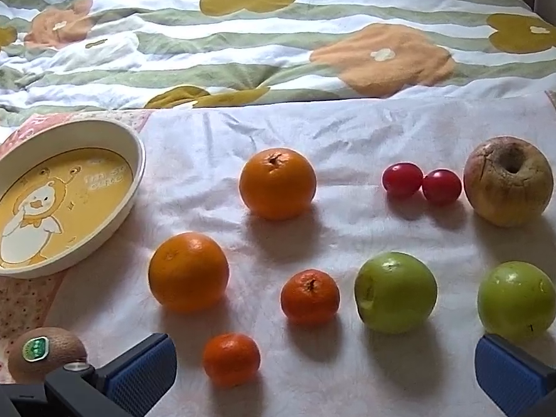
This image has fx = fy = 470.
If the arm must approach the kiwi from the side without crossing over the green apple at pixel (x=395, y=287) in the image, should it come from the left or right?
left
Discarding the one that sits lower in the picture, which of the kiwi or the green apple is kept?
the green apple
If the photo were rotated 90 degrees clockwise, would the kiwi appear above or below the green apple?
above
